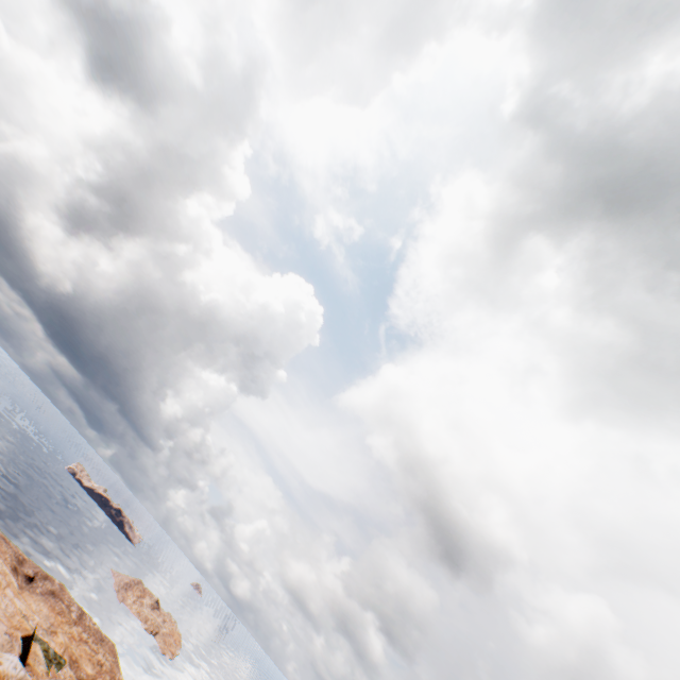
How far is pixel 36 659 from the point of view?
28.1 meters

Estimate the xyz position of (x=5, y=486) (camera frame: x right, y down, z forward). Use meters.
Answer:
(-74.45, 32.55, 75.75)

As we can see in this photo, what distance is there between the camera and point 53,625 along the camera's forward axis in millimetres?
35156

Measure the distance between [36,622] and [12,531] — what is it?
5174 cm

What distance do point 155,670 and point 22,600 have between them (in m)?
68.0

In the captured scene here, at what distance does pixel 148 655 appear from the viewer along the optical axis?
250ft

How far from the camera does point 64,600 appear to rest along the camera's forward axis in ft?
128

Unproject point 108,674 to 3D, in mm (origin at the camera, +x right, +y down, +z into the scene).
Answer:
(-26614, 38483, 39156)

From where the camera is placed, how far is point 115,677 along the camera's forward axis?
39.9m

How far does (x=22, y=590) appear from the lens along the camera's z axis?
33.9m

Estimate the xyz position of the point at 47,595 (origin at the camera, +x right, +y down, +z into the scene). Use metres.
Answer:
(-31.77, 27.74, 36.91)

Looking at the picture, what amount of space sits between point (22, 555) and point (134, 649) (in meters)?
55.5

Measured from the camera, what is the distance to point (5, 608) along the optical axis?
83.6ft

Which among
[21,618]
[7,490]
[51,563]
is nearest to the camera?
[21,618]

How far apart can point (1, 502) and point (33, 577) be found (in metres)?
47.0

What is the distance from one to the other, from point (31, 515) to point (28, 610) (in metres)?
66.9

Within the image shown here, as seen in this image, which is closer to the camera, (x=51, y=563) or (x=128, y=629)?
(x=51, y=563)

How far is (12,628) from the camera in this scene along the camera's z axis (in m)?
24.6

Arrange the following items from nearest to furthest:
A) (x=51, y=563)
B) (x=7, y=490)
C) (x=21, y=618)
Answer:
(x=21, y=618)
(x=51, y=563)
(x=7, y=490)

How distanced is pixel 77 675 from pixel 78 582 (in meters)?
50.4

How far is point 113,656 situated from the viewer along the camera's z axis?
42000 millimetres

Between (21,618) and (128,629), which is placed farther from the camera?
(128,629)
